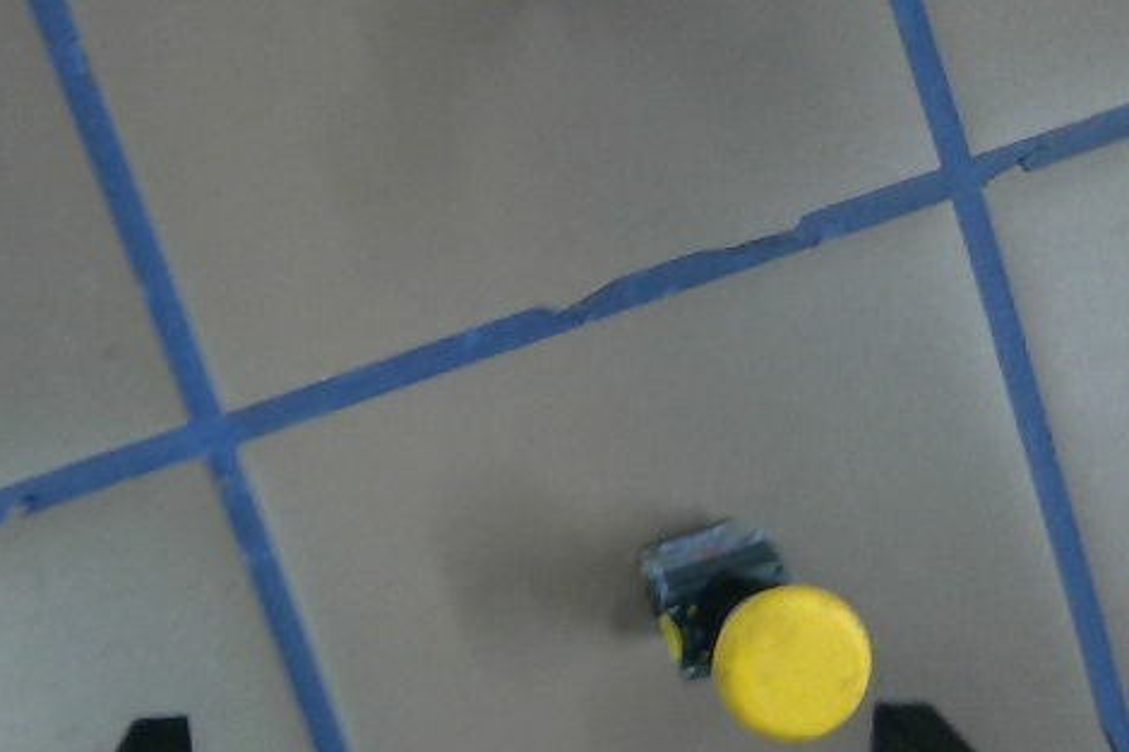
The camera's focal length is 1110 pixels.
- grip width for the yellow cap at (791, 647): 0.037 meters
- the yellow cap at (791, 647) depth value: 0.264 meters
